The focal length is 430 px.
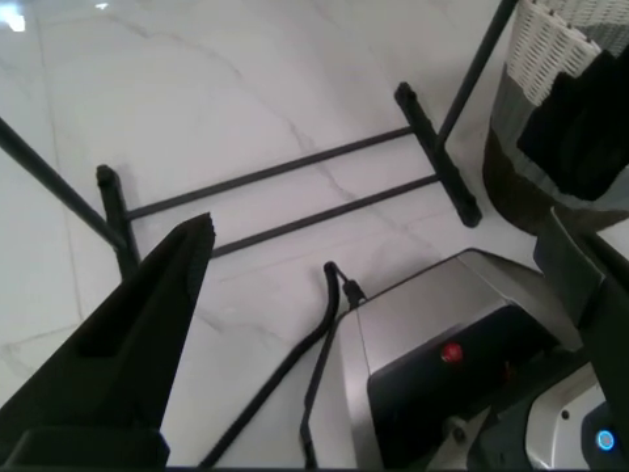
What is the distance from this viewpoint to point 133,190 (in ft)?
3.102

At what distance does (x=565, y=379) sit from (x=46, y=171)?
66.2 cm

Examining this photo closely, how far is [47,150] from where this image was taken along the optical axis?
0.976 meters

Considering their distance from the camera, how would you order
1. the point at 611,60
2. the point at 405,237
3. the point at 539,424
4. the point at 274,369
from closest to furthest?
the point at 539,424 < the point at 611,60 < the point at 274,369 < the point at 405,237

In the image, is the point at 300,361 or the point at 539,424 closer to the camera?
the point at 539,424

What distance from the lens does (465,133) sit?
103.5cm

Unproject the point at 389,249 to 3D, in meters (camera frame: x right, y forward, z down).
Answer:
(0.165, 0.911, 0.029)

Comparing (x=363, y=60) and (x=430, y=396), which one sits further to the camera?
(x=363, y=60)

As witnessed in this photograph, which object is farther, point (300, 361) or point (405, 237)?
point (405, 237)

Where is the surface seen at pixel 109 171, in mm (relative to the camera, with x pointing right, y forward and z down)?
(-431, 925, -137)

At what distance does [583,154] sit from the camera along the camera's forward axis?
58.7cm

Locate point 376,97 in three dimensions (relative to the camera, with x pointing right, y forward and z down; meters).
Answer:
(0.160, 1.069, -0.351)

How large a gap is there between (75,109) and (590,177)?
1068 mm

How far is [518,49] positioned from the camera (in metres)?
0.650

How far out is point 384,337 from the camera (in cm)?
59.4

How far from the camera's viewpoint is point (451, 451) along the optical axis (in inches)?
13.52

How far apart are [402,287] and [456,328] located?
0.314ft

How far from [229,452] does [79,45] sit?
1019 mm

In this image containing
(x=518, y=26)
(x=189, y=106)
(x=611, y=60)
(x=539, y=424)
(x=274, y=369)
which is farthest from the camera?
(x=189, y=106)

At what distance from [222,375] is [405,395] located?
14.80 inches

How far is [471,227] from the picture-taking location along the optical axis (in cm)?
93.6

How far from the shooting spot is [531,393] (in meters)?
0.362

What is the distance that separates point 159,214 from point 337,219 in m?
0.379
